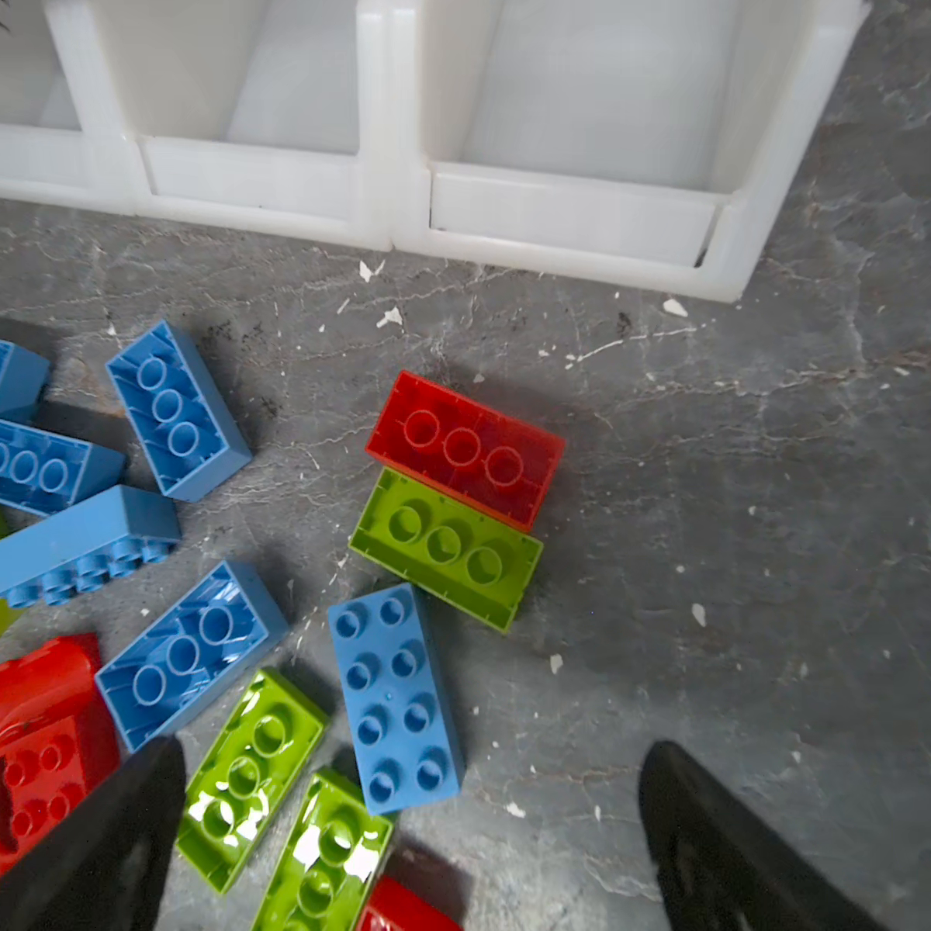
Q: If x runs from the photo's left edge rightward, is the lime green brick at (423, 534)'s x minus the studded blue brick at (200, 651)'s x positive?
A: yes
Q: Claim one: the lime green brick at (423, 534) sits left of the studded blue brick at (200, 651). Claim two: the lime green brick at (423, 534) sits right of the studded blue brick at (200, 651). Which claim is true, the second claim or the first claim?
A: the second claim
